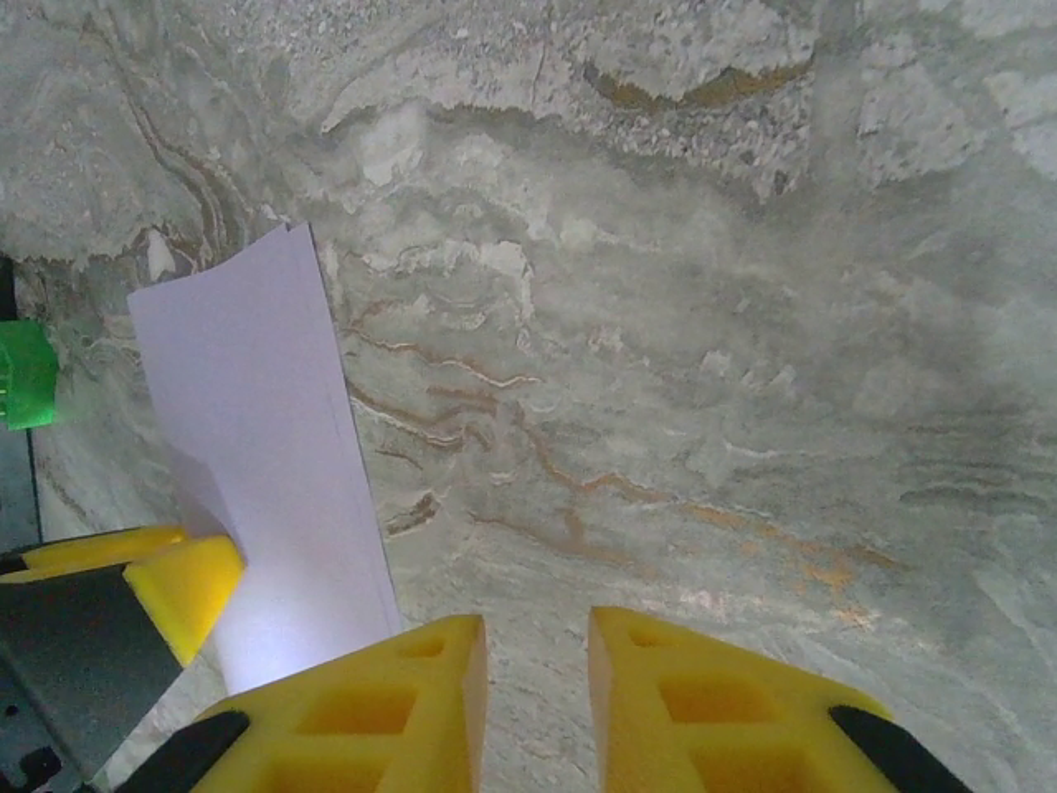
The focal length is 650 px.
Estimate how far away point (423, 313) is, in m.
0.154
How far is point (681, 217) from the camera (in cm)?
11.1
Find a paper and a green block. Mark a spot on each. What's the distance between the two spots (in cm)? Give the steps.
Paper: pixel (236, 337), depth ~ 21.1 cm
Green block: pixel (27, 356), depth ~ 31.9 cm
Difference in the image plane ~ 15.5 cm
Depth difference = 31.9 - 21.1 = 10.8 cm
Total distance = sqrt(difference in the image plane**2 + depth difference**2) = sqrt(15.5**2 + 10.8**2) = 18.9 cm
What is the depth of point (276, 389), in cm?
20.1
